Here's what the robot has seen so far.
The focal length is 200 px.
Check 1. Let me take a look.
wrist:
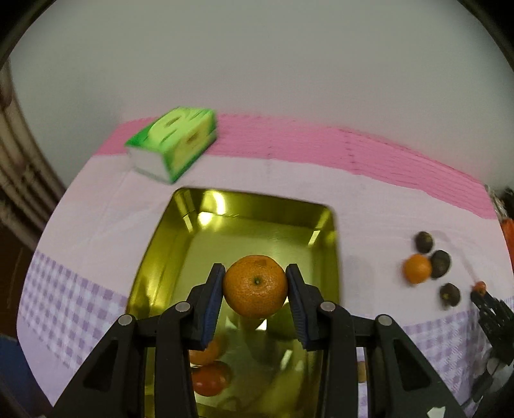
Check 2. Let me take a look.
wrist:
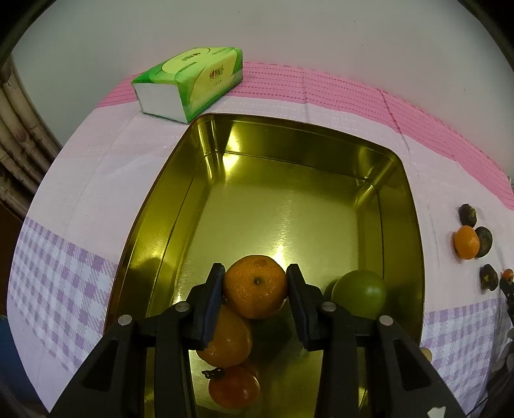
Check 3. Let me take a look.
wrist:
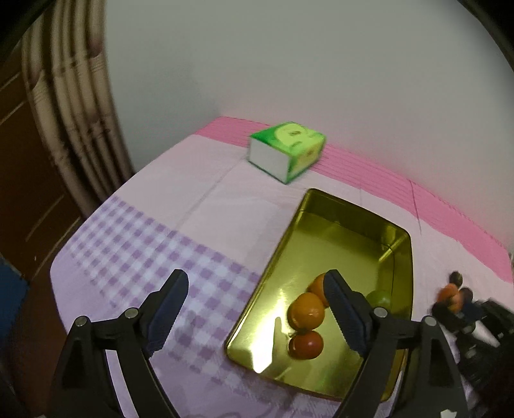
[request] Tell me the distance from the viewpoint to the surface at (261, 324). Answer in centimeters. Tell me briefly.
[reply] That's 19.2 centimetres.
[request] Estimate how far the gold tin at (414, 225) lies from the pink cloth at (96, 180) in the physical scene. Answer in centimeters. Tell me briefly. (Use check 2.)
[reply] Roughly 30.6 centimetres.
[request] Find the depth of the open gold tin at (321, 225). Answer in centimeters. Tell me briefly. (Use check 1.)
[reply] The open gold tin at (321, 225) sits about 22.1 centimetres away.
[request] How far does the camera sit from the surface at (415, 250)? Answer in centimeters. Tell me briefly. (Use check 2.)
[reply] Roughly 9.8 centimetres from the viewpoint.
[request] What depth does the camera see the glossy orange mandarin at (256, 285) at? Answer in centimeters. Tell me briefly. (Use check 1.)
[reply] 10.1 centimetres.
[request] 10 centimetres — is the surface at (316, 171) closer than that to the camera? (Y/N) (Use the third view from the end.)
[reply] N.
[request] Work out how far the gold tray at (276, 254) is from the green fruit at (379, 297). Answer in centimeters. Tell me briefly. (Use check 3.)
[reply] Somewhere around 13.4 centimetres.
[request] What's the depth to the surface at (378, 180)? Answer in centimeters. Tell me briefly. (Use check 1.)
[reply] Close to 29.8 centimetres.
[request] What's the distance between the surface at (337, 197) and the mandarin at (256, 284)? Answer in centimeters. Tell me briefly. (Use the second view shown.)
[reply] Straight line: 10.9 centimetres.
